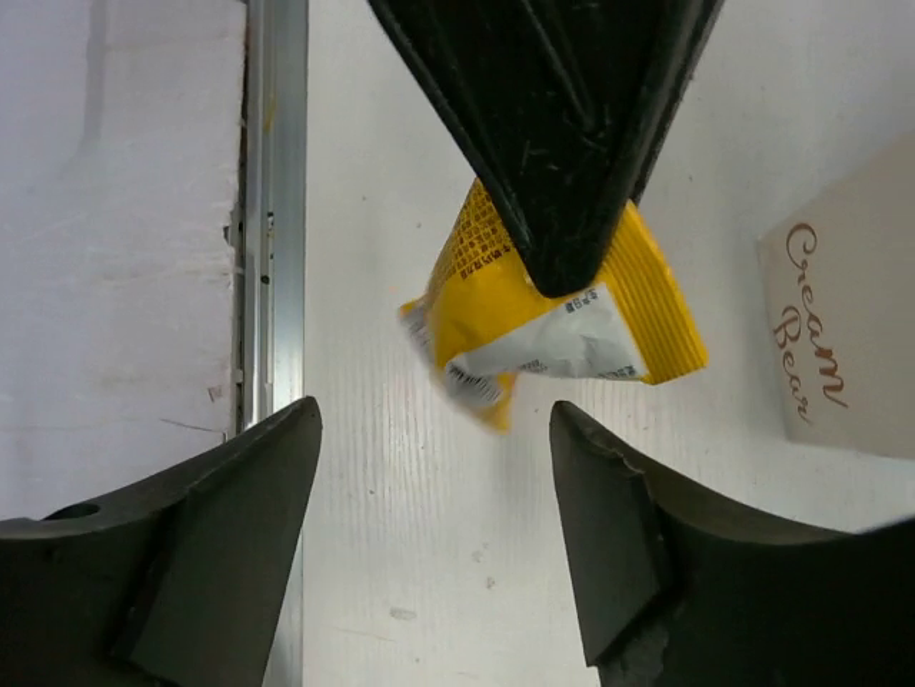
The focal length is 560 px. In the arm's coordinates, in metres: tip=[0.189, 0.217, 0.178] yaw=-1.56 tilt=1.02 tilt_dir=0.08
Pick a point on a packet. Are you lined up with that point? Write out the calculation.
Packet: pixel (558, 307)
Spot straight below the gripper: (476, 421)
Offset right in the image ≈ 0.031 m
Offset up in the image ≈ 0.023 m
Image right, in the arm's axes = (cos(yaw), sin(yaw)) = (cos(-1.56), sin(-1.56)) = (0.011, -1.000)
Image up, in the arm's axes = (-sin(yaw), cos(yaw)) = (1.000, 0.011)
Move = offset right × image right + offset up × image up = 0.031 × (0.011, -1.000) + 0.023 × (1.000, 0.011) = (0.023, -0.031) m
Target = tip + move = (0.189, 0.217) + (0.023, -0.031) = (0.212, 0.186) m
Length of the move = √(0.023² + (-0.031)²) = 0.039 m
Lined up (within 0.02 m)? 0.039 ≥ 0.02, so no
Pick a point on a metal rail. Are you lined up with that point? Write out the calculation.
Metal rail: pixel (273, 201)
Spot straight below the gripper: (476, 421)
Offset right in the image ≈ -0.126 m
Offset up in the image ≈ 0.132 m
Image right, in the arm's axes = (cos(yaw), sin(yaw)) = (cos(-1.56), sin(-1.56)) = (0.011, -1.000)
Image up, in the arm's axes = (-sin(yaw), cos(yaw)) = (1.000, 0.011)
Move = offset right × image right + offset up × image up = -0.126 × (0.011, -1.000) + 0.132 × (1.000, 0.011) = (0.131, 0.127) m
Target = tip + move = (0.189, 0.217) + (0.131, 0.127) = (0.320, 0.344) m
Length of the move = √(0.131² + 0.127²) = 0.182 m
Lined up (within 0.02 m)? 0.182 ≥ 0.02, so no
